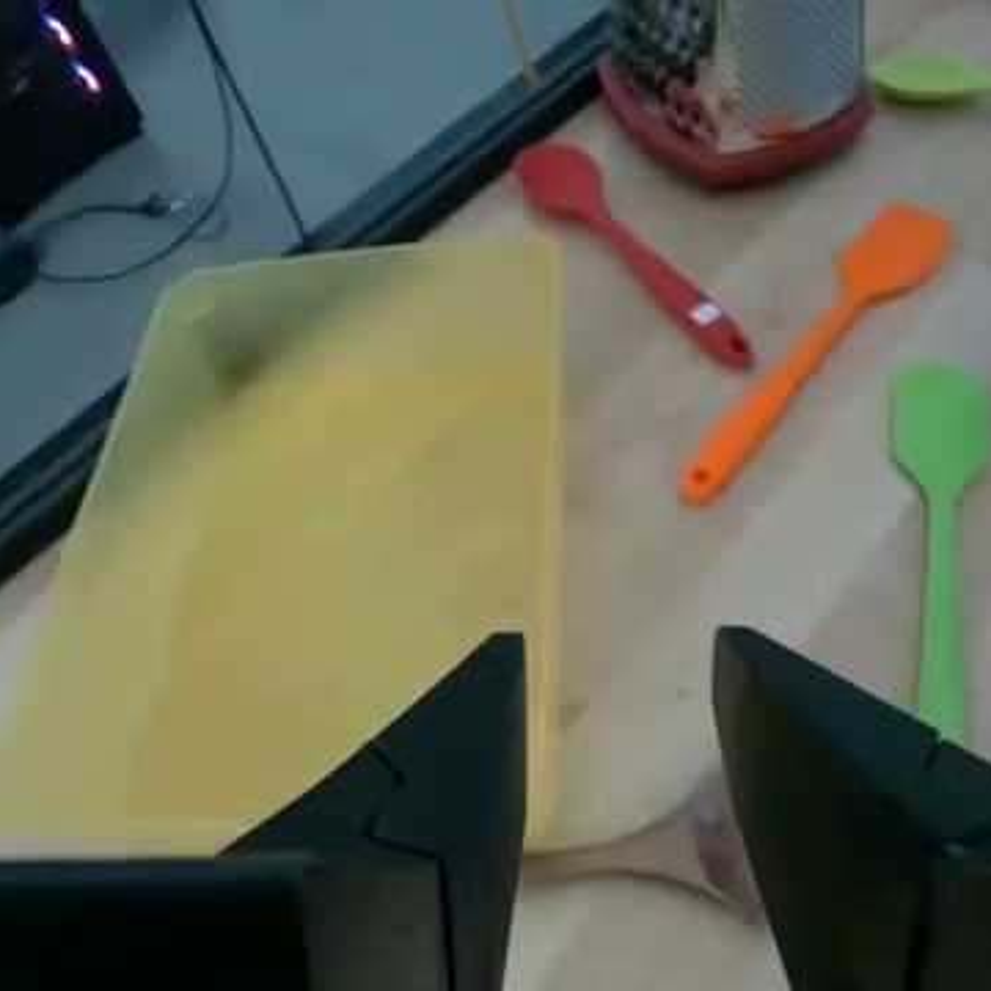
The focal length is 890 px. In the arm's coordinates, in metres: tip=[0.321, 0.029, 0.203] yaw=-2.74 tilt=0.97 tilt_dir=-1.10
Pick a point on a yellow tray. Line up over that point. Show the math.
Yellow tray: pixel (304, 524)
Where the gripper would land: (639, 952)
Gap right in the picture ≈ -0.140 m
Gap up in the picture ≈ 0.182 m
Picture right, in the arm's axes = (cos(yaw), sin(yaw)) = (cos(-2.74), sin(-2.74)) = (-0.920, -0.391)
Picture up, in the arm's axes = (-sin(yaw), cos(yaw)) = (0.391, -0.920)
Move = gap right × picture right + gap up × picture up = -0.140 × (-0.920, -0.391) + 0.182 × (0.391, -0.920) = (0.200, -0.113) m
Target = tip + move = (0.321, 0.029) + (0.200, -0.113) = (0.521, -0.084) m
Distance to move = √(0.200² + (-0.113)²) = 0.230 m
Lined up before moving (within 0.02 m)? 0.230 ≥ 0.02, so no
